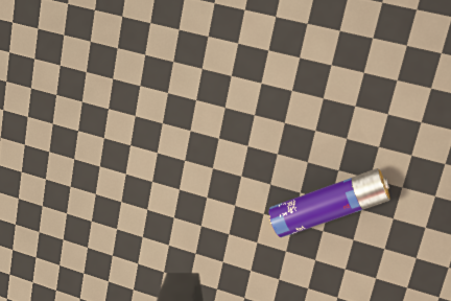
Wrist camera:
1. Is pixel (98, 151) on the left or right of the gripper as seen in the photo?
left
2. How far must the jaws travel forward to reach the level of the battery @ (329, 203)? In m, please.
Something like 0.083 metres.
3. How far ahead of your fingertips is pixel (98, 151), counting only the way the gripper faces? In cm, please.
Looks like 12.6 centimetres.
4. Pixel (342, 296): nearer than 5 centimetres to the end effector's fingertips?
No.
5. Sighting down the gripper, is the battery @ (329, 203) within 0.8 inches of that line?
No.
